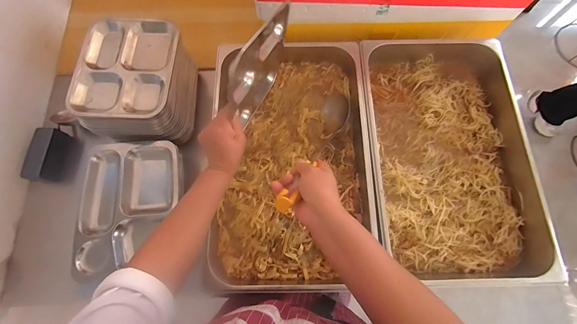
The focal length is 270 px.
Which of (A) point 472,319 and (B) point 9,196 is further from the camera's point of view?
(A) point 472,319

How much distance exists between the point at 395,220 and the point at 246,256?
0.309m

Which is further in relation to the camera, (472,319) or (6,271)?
(472,319)

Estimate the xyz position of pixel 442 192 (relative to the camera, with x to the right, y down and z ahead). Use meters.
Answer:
(0.327, 0.066, 0.579)

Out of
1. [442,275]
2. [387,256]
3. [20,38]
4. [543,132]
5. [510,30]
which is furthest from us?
[510,30]

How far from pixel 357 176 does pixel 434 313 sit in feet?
1.111

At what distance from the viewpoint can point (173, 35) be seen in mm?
610

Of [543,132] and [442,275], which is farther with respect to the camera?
[543,132]

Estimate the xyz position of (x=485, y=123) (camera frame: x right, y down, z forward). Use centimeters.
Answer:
(45.6, -8.9, 63.0)

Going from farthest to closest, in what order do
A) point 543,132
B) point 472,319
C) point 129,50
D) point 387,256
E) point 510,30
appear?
point 510,30 → point 543,132 → point 472,319 → point 129,50 → point 387,256

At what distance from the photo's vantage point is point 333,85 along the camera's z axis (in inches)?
25.60

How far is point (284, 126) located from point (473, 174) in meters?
0.426

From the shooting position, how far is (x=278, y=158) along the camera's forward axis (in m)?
0.584

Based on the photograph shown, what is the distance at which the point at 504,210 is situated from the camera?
56.5cm

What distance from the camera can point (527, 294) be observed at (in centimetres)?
123.2

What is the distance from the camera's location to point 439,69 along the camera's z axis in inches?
26.77

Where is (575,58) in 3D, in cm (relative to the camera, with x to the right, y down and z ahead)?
(164.1, -59.3, 155.7)

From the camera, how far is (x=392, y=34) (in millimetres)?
655

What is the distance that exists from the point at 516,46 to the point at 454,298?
5.342ft

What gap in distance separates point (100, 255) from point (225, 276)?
25.0 cm

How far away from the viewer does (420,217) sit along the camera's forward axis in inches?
22.13

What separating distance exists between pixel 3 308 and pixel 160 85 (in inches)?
24.31

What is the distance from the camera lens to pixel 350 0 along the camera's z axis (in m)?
0.560
